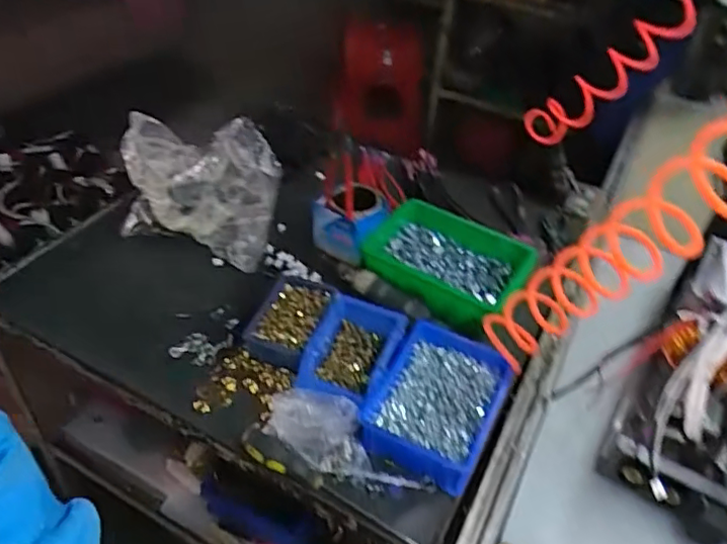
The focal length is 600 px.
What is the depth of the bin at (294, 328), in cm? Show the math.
Opposite edges: (306, 280), (263, 361)
True size ≈ 13.5 cm
Size in the image = √((306 - 263)² + (361 - 280)²) = 92 px
Depth = focal length × true size / size in the image = 600 × 13.5 / 92 = 88.0 cm
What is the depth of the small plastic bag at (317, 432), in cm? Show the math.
Opposite edges: (263, 430), (357, 430)
True size ≈ 12.0 cm
Size in the image = 357 - 263 = 94 px
Depth = focal length × true size / size in the image = 600 × 12.0 / 94 = 76.6 cm
